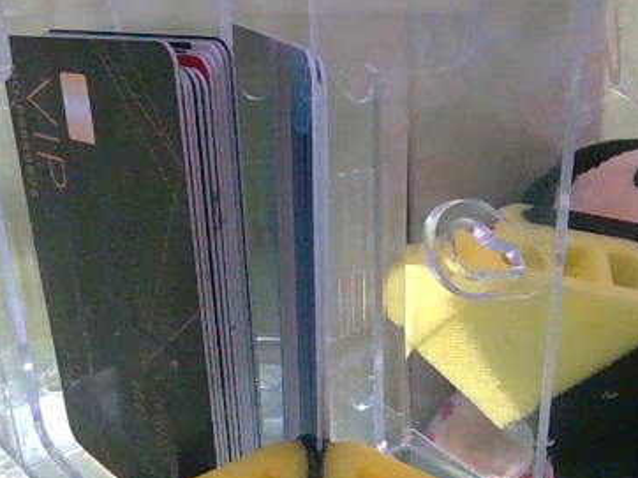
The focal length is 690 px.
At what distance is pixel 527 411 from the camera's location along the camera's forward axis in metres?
0.168

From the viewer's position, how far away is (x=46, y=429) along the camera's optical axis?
175 millimetres

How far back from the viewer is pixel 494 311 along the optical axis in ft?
0.480

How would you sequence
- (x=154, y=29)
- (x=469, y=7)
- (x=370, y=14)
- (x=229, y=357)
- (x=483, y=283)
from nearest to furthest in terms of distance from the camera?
(x=229, y=357), (x=483, y=283), (x=154, y=29), (x=370, y=14), (x=469, y=7)

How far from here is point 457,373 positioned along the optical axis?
0.528 ft

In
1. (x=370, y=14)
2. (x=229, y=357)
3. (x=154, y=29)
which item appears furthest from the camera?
(x=370, y=14)

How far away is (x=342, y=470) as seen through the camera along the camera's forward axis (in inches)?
3.20

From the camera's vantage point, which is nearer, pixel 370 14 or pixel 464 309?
pixel 464 309

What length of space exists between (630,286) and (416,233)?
9.1 cm

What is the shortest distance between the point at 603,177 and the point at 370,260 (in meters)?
0.076

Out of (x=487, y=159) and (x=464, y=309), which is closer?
(x=464, y=309)

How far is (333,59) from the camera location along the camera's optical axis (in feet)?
0.640

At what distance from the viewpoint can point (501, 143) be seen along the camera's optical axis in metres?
0.248

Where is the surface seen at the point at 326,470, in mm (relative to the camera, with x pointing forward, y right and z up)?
(81, 1, -27)

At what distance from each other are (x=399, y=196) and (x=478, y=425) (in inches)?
2.94

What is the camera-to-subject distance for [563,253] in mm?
146

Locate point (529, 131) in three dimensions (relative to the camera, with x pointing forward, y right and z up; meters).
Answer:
(0.255, 0.078, 0.040)

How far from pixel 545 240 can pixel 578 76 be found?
0.139 metres

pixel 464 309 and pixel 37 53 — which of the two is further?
pixel 464 309

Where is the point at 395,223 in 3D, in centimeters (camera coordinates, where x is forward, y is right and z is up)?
(22.6, 2.5, 0.5)

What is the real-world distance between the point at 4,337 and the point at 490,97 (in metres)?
0.170

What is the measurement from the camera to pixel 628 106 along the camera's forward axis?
0.290 m

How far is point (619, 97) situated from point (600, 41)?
0.029 meters
